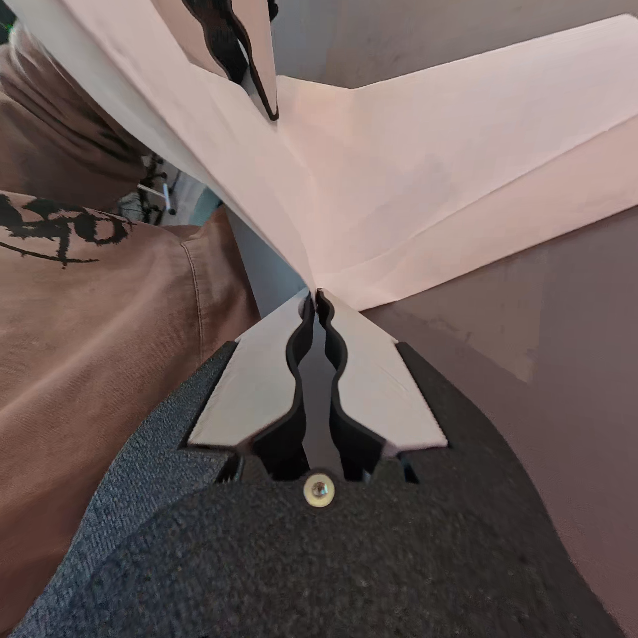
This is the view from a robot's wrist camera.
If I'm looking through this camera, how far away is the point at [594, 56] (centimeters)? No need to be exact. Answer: about 9 centimeters
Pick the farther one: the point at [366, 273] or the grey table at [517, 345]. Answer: the point at [366, 273]
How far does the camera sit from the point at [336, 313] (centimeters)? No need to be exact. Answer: about 11 centimeters
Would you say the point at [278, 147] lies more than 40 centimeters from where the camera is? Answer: no
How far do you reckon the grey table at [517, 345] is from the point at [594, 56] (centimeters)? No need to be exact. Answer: about 10 centimeters
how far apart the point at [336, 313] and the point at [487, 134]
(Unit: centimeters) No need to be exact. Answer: about 10 centimeters
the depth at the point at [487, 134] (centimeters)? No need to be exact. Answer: about 12 centimeters
